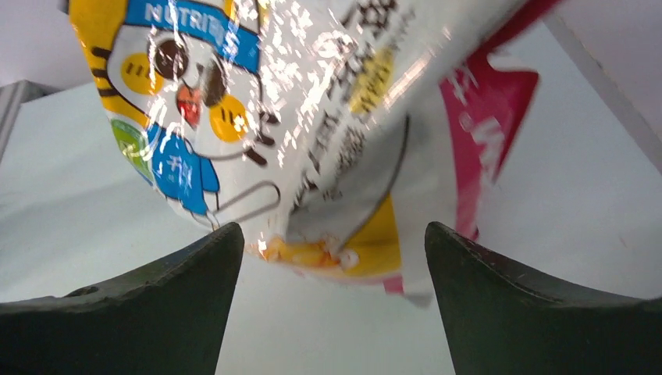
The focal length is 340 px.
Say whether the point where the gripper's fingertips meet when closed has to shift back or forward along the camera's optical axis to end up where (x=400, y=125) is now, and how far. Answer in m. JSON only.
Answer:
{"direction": "back", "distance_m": 0.027}

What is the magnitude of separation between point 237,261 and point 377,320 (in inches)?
6.43

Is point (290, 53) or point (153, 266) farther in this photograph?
point (290, 53)

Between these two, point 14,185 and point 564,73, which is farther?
point 14,185

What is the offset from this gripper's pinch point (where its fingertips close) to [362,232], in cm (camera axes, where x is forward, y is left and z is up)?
(1.1, -1.4, -0.3)

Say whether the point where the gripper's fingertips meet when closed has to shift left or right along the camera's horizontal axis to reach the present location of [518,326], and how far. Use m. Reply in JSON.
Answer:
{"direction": "right", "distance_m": 0.042}

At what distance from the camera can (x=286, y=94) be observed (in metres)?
0.148

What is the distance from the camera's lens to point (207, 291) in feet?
0.361

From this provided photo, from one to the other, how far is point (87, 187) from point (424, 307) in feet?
1.316

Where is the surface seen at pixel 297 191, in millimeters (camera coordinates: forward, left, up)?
(155, 17, -2)

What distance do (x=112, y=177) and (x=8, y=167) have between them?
17.7 centimetres

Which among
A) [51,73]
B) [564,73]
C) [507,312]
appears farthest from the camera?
[51,73]

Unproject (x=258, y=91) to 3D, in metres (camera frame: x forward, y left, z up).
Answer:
(0.153, 0.034, 0.044)

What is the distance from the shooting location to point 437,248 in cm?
13.1

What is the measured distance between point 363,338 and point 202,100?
0.209m

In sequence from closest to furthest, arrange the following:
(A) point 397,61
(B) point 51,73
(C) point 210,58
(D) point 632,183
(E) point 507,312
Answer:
(E) point 507,312 → (A) point 397,61 → (C) point 210,58 → (D) point 632,183 → (B) point 51,73

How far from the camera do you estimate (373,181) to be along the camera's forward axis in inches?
5.50

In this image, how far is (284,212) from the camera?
167 mm

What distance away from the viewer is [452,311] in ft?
0.381

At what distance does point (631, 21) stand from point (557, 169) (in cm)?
14.6

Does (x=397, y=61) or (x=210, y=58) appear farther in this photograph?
(x=210, y=58)

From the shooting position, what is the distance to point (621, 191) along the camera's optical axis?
0.895ft

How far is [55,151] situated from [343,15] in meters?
0.485

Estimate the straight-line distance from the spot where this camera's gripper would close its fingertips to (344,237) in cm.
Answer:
1.6

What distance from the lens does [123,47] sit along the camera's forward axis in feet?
0.597

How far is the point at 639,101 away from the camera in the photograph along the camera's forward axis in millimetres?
301

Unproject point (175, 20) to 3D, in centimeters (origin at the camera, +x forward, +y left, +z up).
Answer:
(17.1, 8.1, 8.6)
